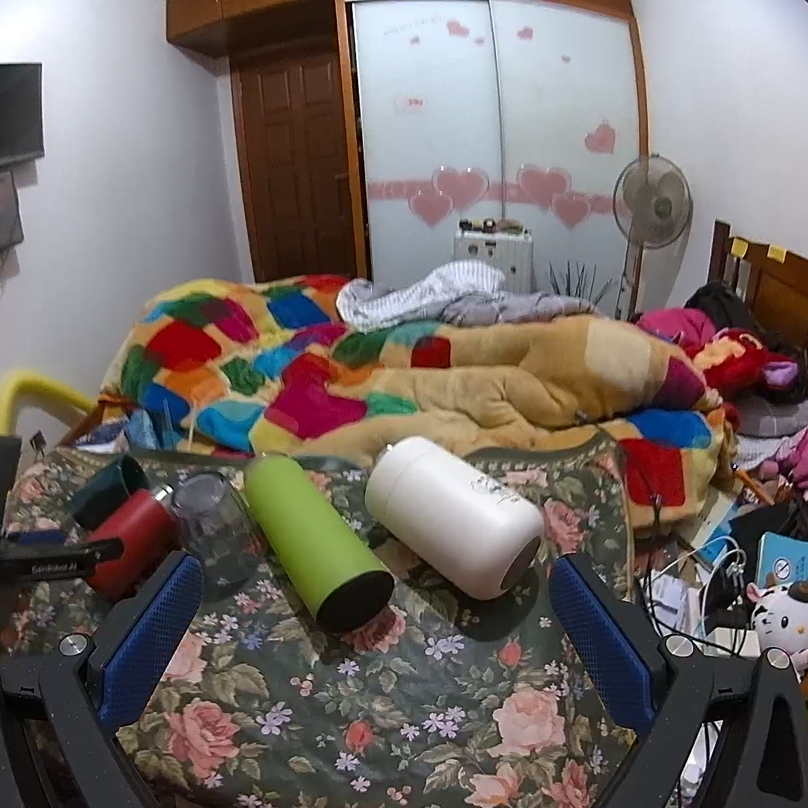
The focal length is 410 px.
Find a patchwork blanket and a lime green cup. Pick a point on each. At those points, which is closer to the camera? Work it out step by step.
Patchwork blanket: pixel (318, 375), depth ~ 77.4 cm
Lime green cup: pixel (318, 549), depth ~ 29.4 cm
Depths: 29.4 < 77.4
Closer to the camera: lime green cup
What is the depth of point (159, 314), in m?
0.894
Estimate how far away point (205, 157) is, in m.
2.080
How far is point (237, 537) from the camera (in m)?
0.332
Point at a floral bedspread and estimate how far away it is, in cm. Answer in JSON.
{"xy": [358, 722], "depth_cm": 24.0}
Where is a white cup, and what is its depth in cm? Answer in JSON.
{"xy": [452, 515], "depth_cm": 28.9}
